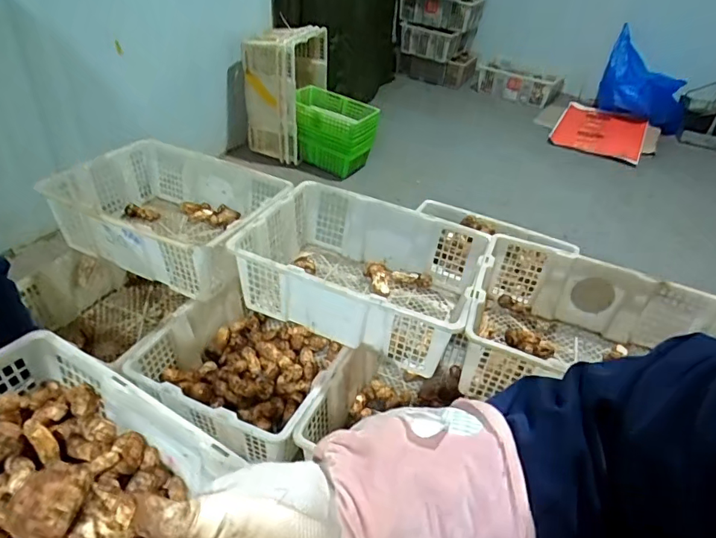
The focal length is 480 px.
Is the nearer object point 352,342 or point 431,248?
point 352,342

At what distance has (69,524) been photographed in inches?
10.85

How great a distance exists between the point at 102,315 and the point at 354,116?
1444mm

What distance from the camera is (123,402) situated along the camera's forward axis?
23.00 inches

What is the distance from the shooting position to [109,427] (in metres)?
0.569

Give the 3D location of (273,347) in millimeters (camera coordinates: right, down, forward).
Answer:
(-198, 186, 1140)

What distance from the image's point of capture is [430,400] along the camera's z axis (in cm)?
108.7

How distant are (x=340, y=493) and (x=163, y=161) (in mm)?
1279

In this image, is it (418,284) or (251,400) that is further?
(418,284)

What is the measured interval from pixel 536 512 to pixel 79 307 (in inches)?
48.68

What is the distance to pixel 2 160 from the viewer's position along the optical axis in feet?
4.232

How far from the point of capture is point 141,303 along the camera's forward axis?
127.5cm

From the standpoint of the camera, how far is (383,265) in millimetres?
1203

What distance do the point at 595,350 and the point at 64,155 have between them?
142.8cm

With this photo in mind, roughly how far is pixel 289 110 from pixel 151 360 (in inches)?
52.99

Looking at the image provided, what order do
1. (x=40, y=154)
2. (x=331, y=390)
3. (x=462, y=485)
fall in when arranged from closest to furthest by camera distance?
(x=462, y=485), (x=331, y=390), (x=40, y=154)

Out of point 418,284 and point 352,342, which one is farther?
point 418,284

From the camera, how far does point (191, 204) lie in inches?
53.00

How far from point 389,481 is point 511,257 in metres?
0.836

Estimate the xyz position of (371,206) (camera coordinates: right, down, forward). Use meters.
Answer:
(0.033, -0.151, 1.170)

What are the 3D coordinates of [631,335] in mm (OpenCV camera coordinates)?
(590, 142, 1040)

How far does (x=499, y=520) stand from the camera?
1.031ft

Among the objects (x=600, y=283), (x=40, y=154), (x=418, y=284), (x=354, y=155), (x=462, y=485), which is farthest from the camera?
(x=354, y=155)
